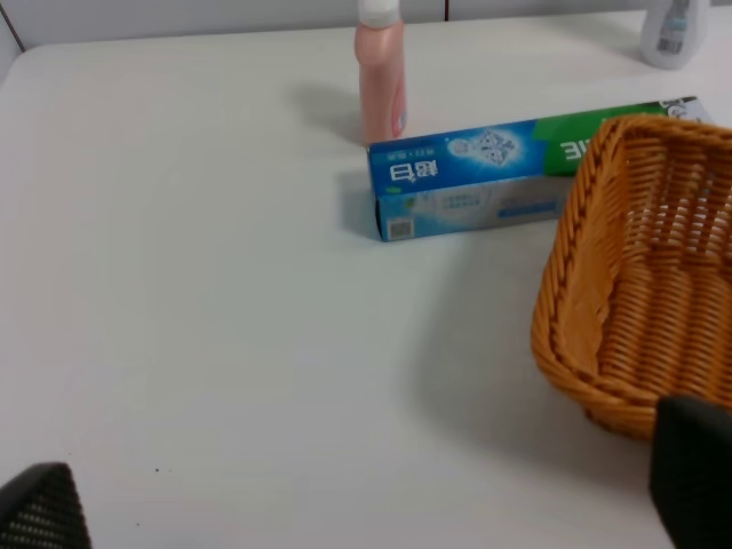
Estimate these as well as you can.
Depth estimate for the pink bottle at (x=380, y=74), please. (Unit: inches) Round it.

Around 19 in

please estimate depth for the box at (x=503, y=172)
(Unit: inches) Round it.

Around 18 in

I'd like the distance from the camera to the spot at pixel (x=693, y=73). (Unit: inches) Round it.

Around 23 in

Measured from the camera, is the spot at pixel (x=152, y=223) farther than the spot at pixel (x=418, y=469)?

Yep

